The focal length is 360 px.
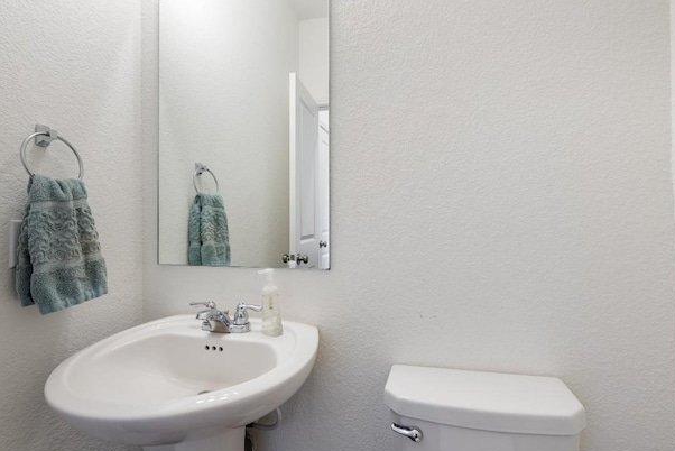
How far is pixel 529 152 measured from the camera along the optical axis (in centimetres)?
96

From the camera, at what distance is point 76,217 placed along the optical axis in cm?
91

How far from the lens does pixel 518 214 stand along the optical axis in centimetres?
97

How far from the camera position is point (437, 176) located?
101 centimetres

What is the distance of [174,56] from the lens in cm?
120

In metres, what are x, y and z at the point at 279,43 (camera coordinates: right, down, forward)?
(-0.18, -0.58, 1.14)

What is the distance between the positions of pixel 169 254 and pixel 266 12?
0.85 metres

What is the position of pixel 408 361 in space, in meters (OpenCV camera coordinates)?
(0.21, 0.39, 1.04)

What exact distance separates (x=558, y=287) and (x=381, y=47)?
32.7 inches

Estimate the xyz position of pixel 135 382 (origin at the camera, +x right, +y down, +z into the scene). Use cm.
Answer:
(-55, 42, 98)

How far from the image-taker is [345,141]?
1.06 m

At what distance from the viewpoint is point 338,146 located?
1.06 meters

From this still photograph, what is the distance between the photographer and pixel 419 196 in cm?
102

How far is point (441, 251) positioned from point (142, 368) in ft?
2.97

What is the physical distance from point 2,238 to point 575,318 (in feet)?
4.66

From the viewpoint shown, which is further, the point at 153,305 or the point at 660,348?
the point at 153,305

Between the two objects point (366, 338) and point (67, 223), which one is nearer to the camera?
point (67, 223)

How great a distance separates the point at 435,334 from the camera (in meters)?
1.02

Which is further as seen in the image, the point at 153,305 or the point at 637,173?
the point at 153,305

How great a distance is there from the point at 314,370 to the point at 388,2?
3.66 feet

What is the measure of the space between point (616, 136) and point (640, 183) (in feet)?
0.44
